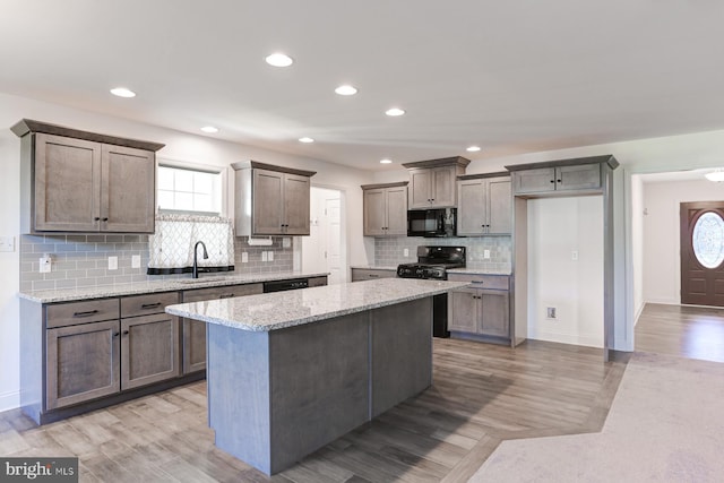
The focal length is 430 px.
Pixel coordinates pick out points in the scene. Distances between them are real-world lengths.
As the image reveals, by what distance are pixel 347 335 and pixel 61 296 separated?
80.6 inches

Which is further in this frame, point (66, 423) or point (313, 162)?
point (313, 162)

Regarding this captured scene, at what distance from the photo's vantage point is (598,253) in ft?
16.7

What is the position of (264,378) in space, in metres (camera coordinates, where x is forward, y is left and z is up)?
(2.30, 0.52, -0.73)

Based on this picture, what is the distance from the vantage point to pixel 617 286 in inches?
190

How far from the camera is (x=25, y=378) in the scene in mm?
3199

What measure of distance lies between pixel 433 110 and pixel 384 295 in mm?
1725

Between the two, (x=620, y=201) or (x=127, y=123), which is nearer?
(x=127, y=123)

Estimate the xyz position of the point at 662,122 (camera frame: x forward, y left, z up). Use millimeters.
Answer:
(3994, -2794, 1105)

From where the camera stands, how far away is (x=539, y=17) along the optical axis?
213cm

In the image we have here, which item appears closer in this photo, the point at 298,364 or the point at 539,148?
the point at 298,364

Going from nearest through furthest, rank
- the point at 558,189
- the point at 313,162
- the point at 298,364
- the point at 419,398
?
the point at 298,364 → the point at 419,398 → the point at 558,189 → the point at 313,162

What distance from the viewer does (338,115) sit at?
3.83 metres

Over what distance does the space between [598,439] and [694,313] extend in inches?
233

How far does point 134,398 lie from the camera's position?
3.47 metres

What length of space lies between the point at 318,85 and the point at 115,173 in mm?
1876

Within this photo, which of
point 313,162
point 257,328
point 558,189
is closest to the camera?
point 257,328

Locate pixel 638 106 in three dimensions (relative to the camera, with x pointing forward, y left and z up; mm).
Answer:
(3523, -2270, 1105)

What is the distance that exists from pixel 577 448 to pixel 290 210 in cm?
364

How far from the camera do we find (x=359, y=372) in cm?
290

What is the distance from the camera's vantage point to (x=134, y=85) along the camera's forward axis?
3.05 metres

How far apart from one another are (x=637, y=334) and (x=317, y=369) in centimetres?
516

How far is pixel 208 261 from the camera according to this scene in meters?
4.44
